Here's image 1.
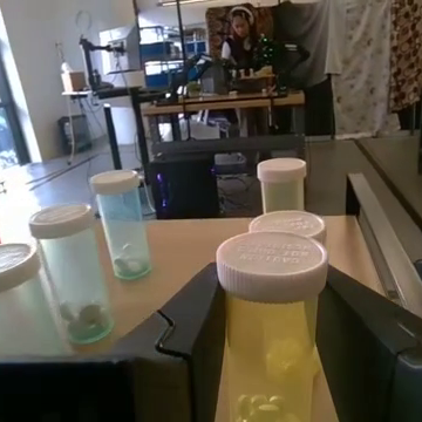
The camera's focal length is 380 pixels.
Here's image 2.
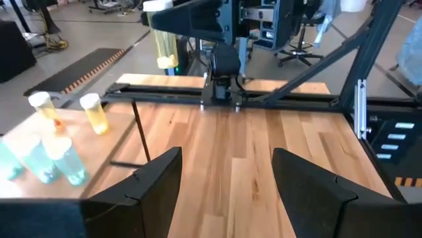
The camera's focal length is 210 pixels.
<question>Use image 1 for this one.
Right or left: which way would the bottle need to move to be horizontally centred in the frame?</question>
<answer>Right</answer>
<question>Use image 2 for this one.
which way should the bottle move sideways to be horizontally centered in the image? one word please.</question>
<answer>Right</answer>
